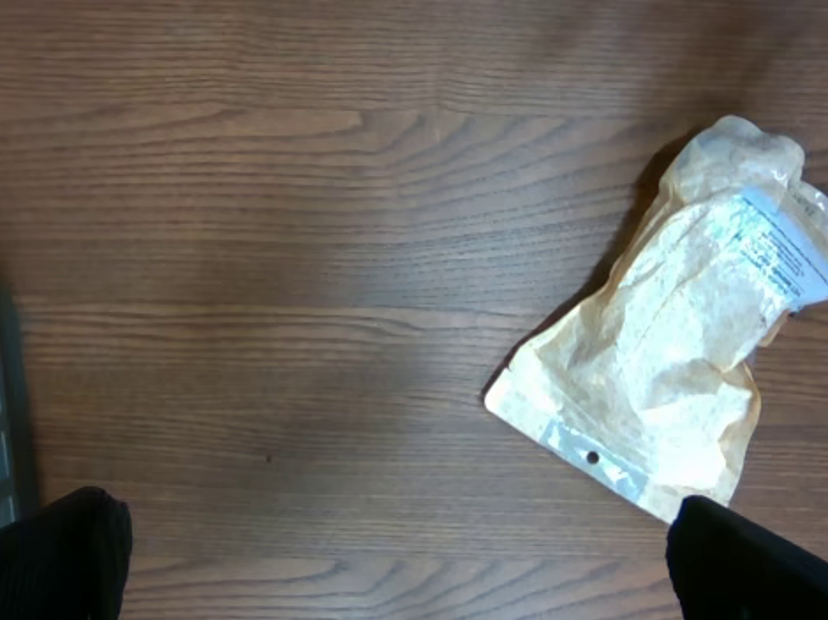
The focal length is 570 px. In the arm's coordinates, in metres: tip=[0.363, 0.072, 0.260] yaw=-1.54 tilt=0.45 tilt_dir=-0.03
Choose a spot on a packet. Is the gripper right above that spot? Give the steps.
Packet: pixel (624, 388)
Where the gripper would land: (379, 366)
Gap right in the picture ≈ 0.142 m
Gap up in the picture ≈ -0.008 m
Picture right, in the arm's axes = (cos(yaw), sin(yaw)) = (cos(-1.54), sin(-1.54)) = (0.031, -1.000)
Picture up, in the arm's axes = (-sin(yaw), cos(yaw)) = (1.000, 0.031)
Move = gap right * picture right + gap up * picture up = 0.142 * (0.031, -1.000) + (-0.008) * (1.000, 0.031) = (-0.004, -0.142) m
Target = tip + move = (0.363, 0.072) + (-0.004, -0.142) = (0.359, -0.070) m
Distance to move = sqrt((-0.004)^2 + (-0.142)^2) = 0.142 m
Lined up (within 0.02 m)? 0.142 >= 0.02, so no
